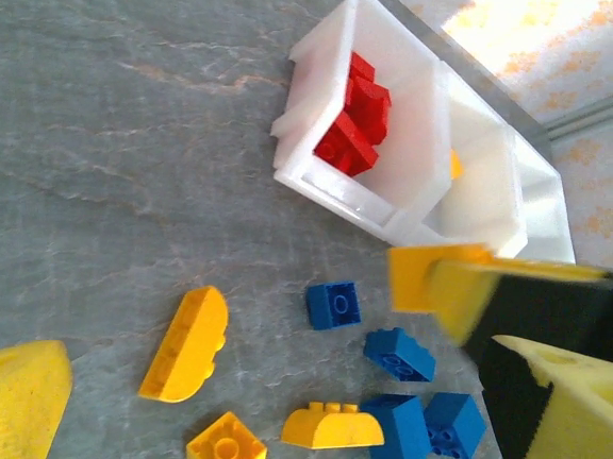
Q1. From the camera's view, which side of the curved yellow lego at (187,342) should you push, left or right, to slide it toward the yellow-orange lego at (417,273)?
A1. left

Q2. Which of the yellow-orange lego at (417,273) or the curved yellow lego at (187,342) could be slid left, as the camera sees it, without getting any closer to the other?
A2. the curved yellow lego

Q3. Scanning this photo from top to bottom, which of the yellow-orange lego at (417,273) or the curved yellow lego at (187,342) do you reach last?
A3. the curved yellow lego

